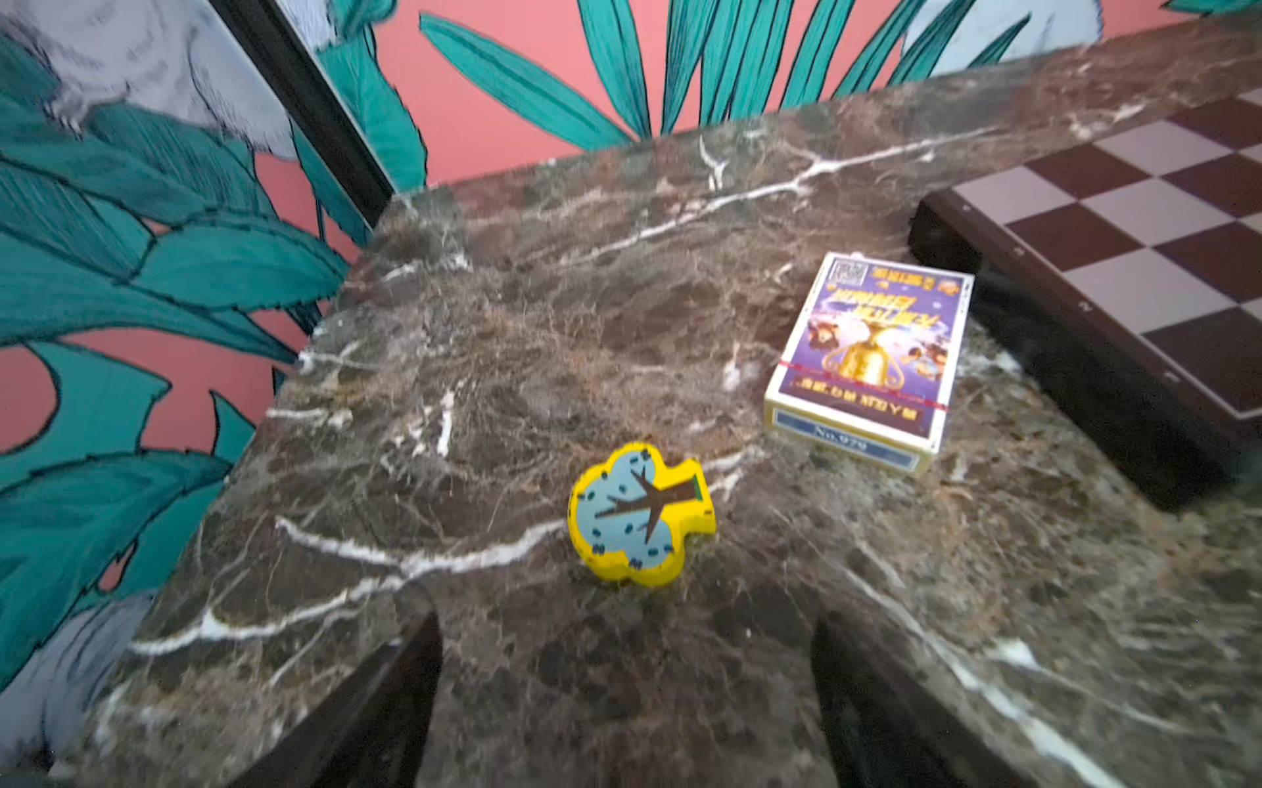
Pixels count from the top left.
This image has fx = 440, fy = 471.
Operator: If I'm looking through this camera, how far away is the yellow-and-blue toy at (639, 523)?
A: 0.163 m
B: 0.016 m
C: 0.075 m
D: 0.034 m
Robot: A: 0.163 m
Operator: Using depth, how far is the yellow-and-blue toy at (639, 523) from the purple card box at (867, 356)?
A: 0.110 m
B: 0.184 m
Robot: A: 0.110 m
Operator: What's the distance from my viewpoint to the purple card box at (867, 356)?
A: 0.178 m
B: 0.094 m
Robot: A: 0.178 m
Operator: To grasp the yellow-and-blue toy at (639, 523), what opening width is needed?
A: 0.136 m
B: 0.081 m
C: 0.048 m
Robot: C: 0.048 m
